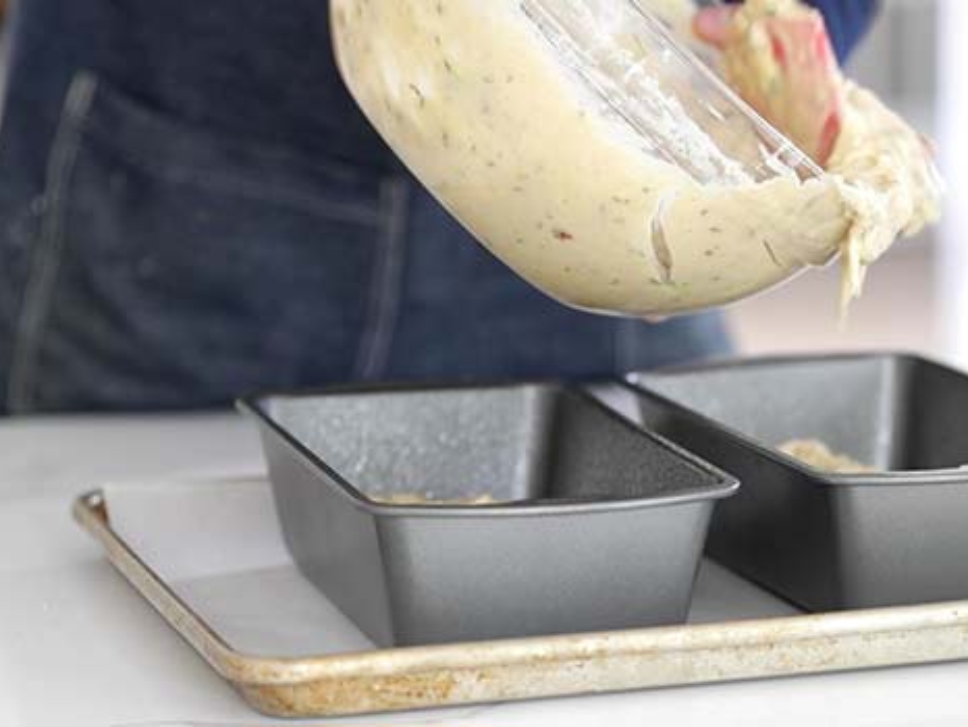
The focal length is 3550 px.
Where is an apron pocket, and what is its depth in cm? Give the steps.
Pixel: (196, 264)
Opposite edges: (30, 268), (399, 260)
Size in pixels = √((399 − 30)² + (268 − 260)²) = 369 px
Actual size ≈ 18.3 cm
Depth = focal length × actual size ÷ size in pixels = 3550 × 18.3 ÷ 369 = 176.1 cm
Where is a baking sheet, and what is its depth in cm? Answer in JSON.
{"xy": [287, 609], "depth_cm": 129.5}
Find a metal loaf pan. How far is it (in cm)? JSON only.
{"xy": [921, 495], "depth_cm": 124.4}
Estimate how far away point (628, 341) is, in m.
1.786
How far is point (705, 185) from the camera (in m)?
1.235
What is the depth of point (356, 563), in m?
1.243
